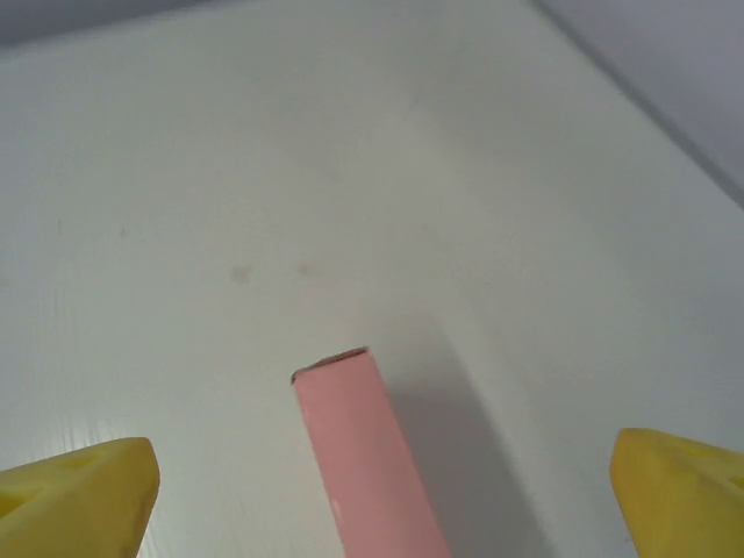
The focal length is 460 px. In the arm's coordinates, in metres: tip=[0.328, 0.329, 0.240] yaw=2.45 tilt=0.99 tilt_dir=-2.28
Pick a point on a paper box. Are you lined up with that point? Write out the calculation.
Paper box: pixel (363, 459)
Going straight down, the gripper lands at: (372, 499)
Offset right in the picture ≈ -0.004 m
Offset up in the picture ≈ 0.016 m
Picture right, in the arm's axes = (cos(yaw), sin(yaw)) = (cos(2.45), sin(2.45)) = (-0.770, 0.638)
Picture up, in the arm's axes = (-sin(yaw), cos(yaw)) = (-0.638, -0.770)
Move = offset right × picture right + offset up × picture up = -0.004 × (-0.770, 0.638) + 0.016 × (-0.638, -0.770) = (-0.007, -0.015) m
New position = tip + move = (0.328, 0.329) + (-0.007, -0.015) = (0.321, 0.314) m
Length of the move = √((-0.007)² + (-0.015)²) = 0.017 m
Lined up (within 0.02 m)? 0.017 < 0.02, so yes
